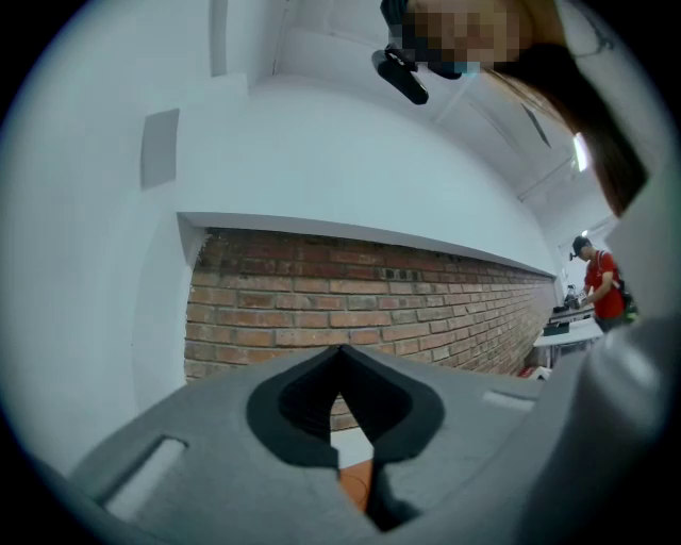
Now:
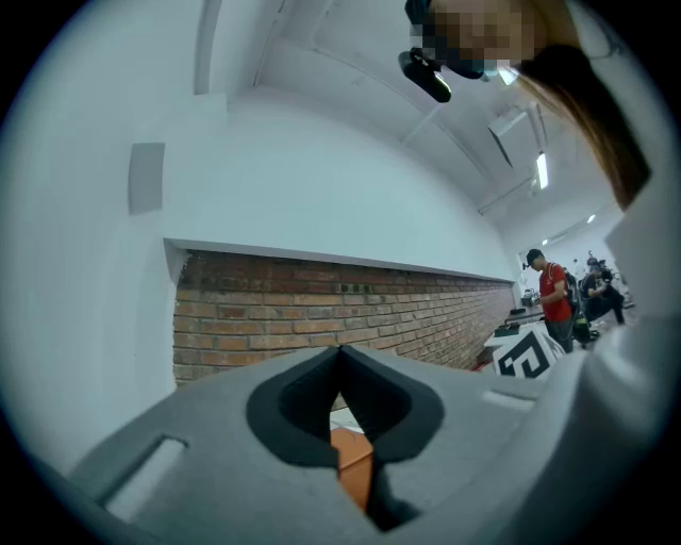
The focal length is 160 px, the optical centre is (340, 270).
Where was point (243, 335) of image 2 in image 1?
[267, 328]
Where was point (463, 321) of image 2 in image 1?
[513, 318]
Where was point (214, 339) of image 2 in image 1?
[232, 331]
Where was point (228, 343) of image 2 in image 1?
[249, 337]
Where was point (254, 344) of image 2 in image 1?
[281, 339]
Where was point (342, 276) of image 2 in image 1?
[386, 259]
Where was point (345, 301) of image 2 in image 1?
[391, 290]
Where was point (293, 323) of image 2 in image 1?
[328, 314]
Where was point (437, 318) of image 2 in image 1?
[490, 313]
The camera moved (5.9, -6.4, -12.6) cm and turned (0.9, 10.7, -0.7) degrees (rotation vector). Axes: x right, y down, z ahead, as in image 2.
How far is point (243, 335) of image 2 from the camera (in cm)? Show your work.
In image 1: (267, 328)
Lens distortion: too large to triangulate
Estimated depth ≈ 53.1 cm
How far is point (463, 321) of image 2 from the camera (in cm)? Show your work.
In image 1: (513, 318)
Lens distortion: too large to triangulate
Estimated depth ≈ 127.8 cm
